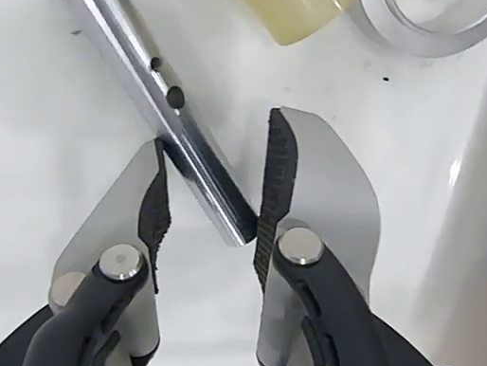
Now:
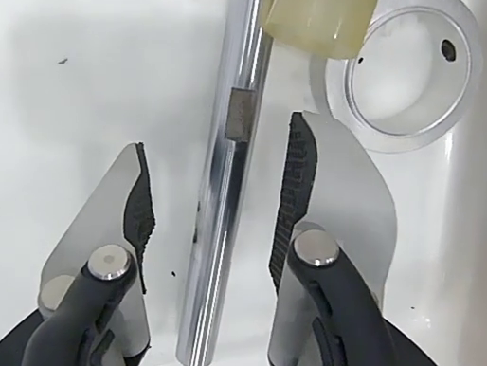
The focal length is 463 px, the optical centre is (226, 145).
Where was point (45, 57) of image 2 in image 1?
[59, 25]
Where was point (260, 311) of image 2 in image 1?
[240, 311]
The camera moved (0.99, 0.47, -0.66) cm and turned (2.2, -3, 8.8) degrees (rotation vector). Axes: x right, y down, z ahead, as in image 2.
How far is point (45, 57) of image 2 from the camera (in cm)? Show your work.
Match in image 1: (59, 25)
Lens distortion: small
Corrected for the turn = (59, 25) rotated by (-2.2, 3, -8.8) degrees = (73, 70)
Disparity in x = 73 − 45 = 28 px
Pixels from centre = 73 − 226 = -153 px
Depth = (focal length × move right − pixels from centre × move ahead) ÷ disparity = (463 × 0.99 − (-153) × (-0.66)) ÷ 28 = (458.37 − 100.98) ÷ 28 = 357.39 ÷ 28 = 12.8 cm
